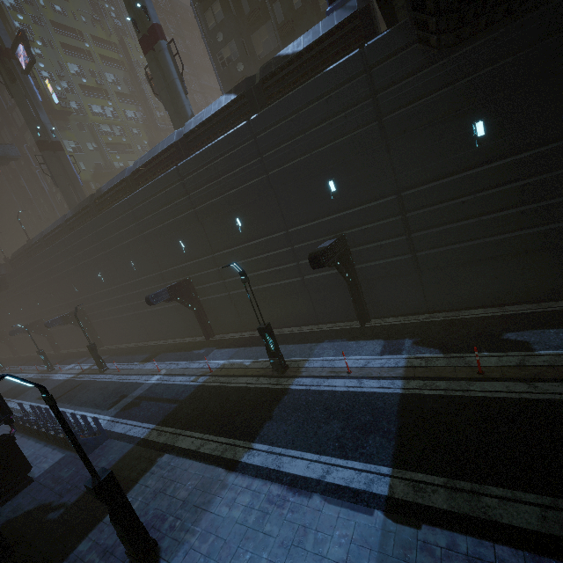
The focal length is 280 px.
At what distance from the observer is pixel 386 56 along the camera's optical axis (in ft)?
36.1

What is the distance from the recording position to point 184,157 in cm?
1772

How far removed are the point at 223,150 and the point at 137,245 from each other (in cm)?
1146

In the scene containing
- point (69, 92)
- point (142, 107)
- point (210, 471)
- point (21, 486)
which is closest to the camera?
point (210, 471)

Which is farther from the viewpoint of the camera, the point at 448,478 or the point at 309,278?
the point at 309,278

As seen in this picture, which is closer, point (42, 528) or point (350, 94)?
point (42, 528)

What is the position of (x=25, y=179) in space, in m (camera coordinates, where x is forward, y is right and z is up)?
(45.94, -41.70, 16.72)

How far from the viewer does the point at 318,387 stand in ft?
36.7

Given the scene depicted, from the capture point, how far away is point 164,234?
20438 millimetres

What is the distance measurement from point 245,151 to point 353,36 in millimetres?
6786

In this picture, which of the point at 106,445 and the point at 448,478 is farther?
the point at 106,445

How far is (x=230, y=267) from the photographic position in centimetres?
1864

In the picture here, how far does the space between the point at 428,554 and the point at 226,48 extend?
31.5 meters

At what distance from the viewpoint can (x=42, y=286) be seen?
33625 millimetres

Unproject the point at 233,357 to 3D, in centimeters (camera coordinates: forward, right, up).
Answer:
(1672, -285, -452)

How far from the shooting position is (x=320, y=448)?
27.5ft

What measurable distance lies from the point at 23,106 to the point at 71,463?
34433 mm

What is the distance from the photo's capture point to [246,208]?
1664 cm

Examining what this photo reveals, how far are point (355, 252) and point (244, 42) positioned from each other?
71.7 feet

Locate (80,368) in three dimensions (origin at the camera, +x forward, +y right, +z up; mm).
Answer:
(26328, -18800, -8104)

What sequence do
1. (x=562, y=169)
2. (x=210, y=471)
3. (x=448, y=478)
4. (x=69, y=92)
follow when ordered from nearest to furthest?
(x=448, y=478) → (x=210, y=471) → (x=562, y=169) → (x=69, y=92)

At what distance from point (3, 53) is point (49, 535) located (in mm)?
40848

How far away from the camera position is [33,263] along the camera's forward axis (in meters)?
32.5
